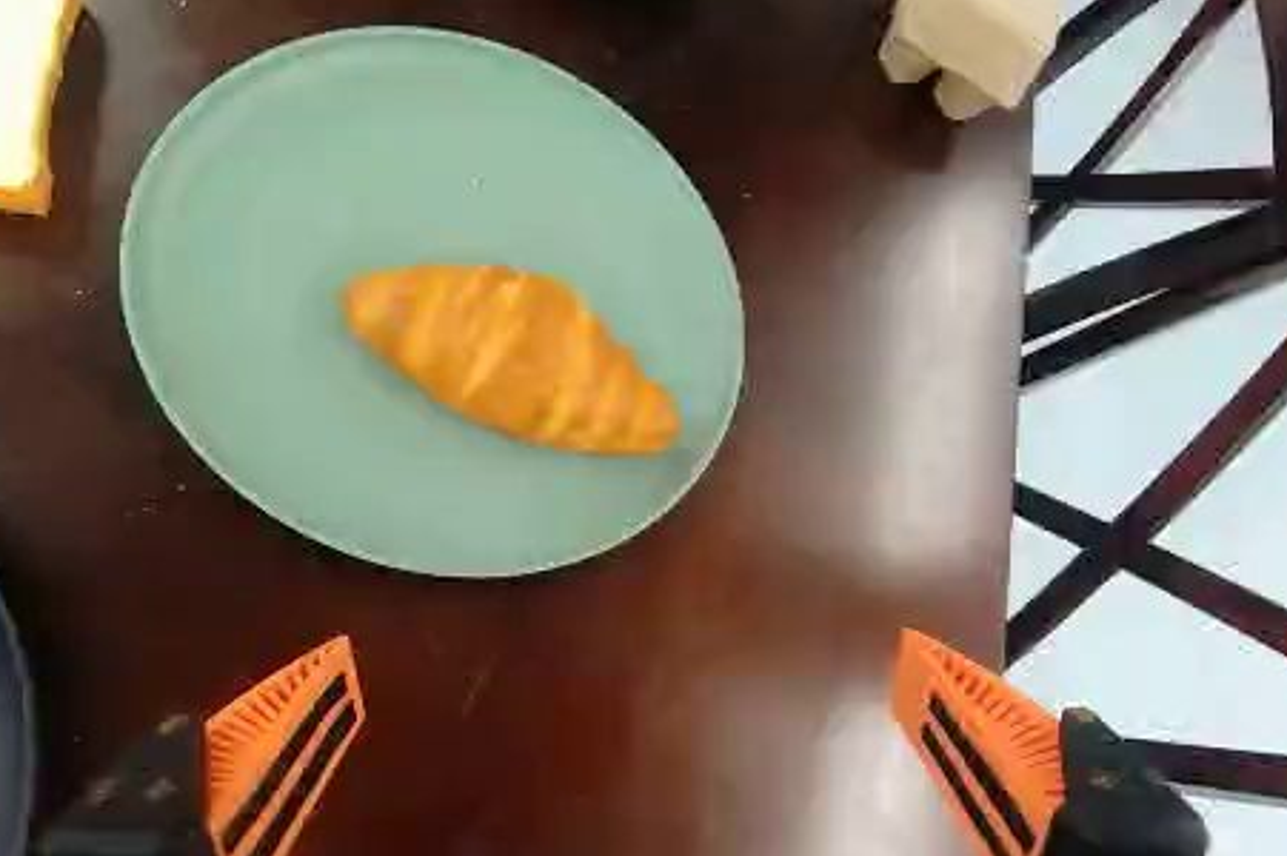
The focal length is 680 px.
Physically, the croissant seen at (515, 355) is about 141 mm in length.
A gripper closing on the croissant seen at (515, 355) needs an opening of about 64 mm.
The breadth of the green plate seen at (258, 398) is about 256 mm.
Along the camera's viewing axis, the croissant seen at (515, 355) is 263 mm out.
